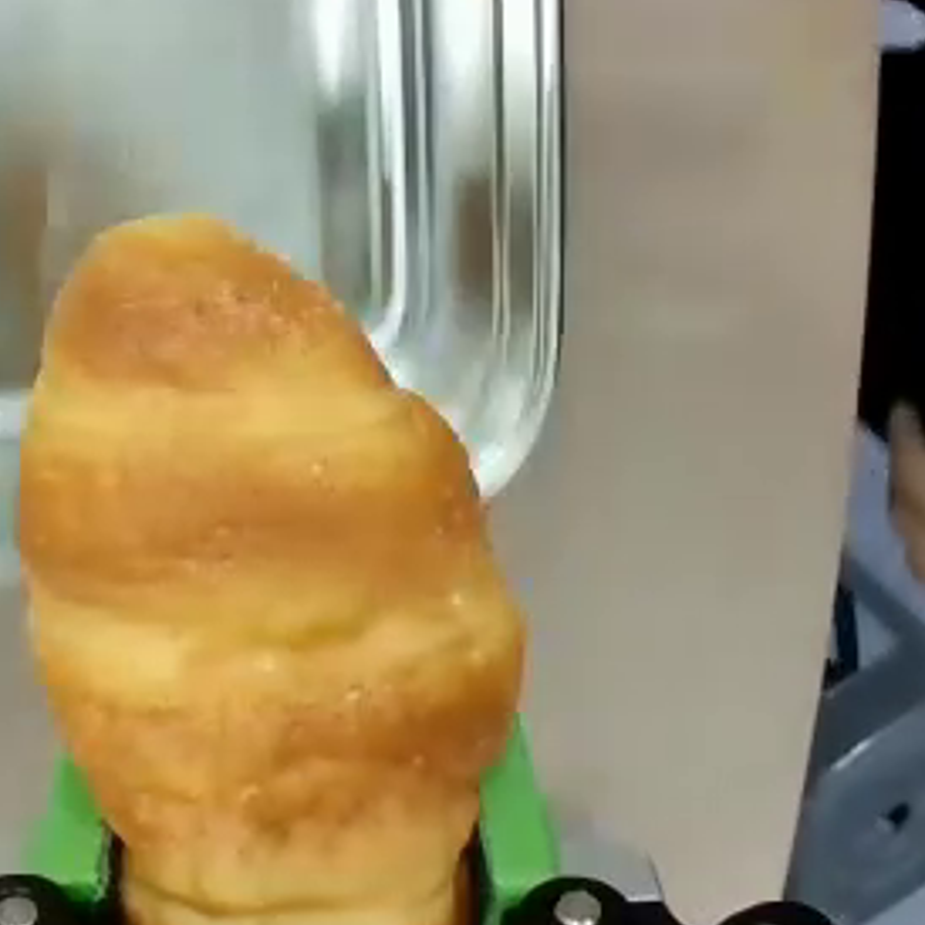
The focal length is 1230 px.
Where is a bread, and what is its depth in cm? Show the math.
Location: (271, 609)
Endpoints: (65, 740), (520, 642)
Apparent span = sqrt((520 - 65)**2 + (740 - 642)**2) = 465 px
True span ~ 4.3 cm
Distance from the camera = focal length * true span / apparent span = 1230 * 4.3 / 465 = 11.4 cm
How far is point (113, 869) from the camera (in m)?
0.11
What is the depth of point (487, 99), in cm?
22.0
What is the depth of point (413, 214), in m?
0.25
